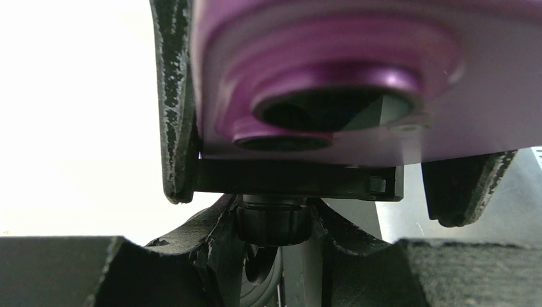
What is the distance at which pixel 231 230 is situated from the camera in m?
0.084

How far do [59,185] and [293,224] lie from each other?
26.3cm

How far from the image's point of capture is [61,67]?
29.2cm

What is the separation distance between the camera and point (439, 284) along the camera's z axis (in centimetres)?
3.1

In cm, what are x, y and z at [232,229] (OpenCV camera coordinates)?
(-1.3, 2.2, 8.5)

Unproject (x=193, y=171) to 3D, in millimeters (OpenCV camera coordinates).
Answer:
(-25, 5, 85)

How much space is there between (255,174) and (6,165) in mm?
278

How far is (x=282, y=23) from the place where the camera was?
45mm

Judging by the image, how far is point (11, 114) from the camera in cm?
26.4

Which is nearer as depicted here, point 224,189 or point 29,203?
point 224,189

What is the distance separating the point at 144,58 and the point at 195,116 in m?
0.297

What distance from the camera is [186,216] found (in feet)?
0.888

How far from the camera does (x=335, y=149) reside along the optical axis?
0.294 ft

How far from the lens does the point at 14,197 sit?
24.1 centimetres

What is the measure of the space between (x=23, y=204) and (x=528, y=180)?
2.003 feet

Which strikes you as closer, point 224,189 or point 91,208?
point 224,189

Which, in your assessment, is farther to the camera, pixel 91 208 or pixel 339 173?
pixel 91 208

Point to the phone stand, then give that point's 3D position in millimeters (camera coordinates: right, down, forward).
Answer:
(291, 179), at (6, 9, 104)
